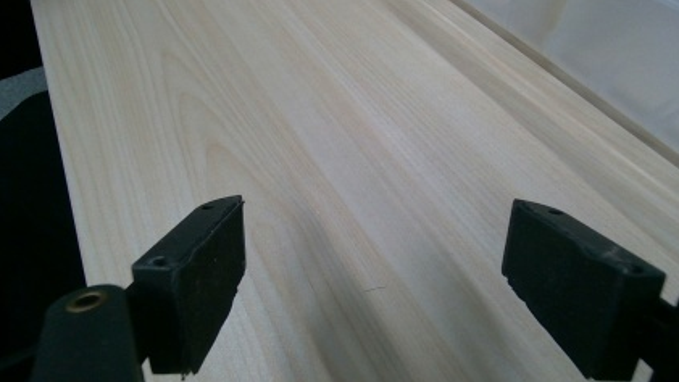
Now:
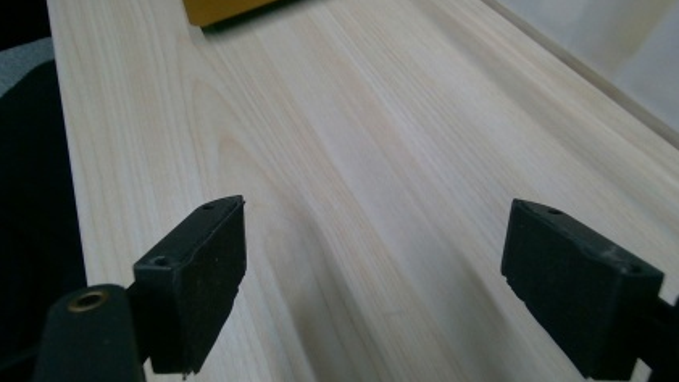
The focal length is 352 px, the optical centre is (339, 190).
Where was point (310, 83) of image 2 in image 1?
[288, 88]
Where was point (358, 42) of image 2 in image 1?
[332, 48]
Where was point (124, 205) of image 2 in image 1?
[119, 211]
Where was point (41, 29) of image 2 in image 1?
[31, 59]
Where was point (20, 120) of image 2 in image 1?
[15, 143]
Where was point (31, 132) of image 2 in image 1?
[27, 155]
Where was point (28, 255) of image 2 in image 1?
[28, 272]
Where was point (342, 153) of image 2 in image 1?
[321, 150]
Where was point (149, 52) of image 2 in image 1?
[136, 70]
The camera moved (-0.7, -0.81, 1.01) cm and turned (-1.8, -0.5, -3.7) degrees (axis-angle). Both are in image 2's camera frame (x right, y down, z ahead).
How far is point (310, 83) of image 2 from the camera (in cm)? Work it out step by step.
Match in image 1: (288, 88)
Lens distortion: small
Without the rotation = (288, 88) rotated by (1.8, 0.5, 3.7) degrees = (298, 73)
Disparity in x = 298 − 310 = -12 px
Pixels from centre = 298 − 339 = -41 px
Depth = (focal length × move right − pixels from centre × move ahead) / disparity = (352 × (-0.7) − (-41) × 1.01) / (-12) = (-246.4 − (-41.41)) / (-12) = -204.99 / (-12) = 17.1 cm
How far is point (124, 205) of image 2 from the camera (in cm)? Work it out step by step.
Match in image 1: (119, 211)
Lens distortion: small
Without the rotation = (119, 211) rotated by (1.8, 0.5, 3.7) degrees = (123, 186)
Disparity in y = 186 − 205 = -19 px
Pixels from centre = 186 − 190 = -4 px
Depth = (focal length × move down − pixels from centre × move ahead) / disparity = (352 × (-0.81) − (-4) × 1.01) / (-19) = (-285.12 − (-4.04)) / (-19) = -281.08 / (-19) = 14.8 cm
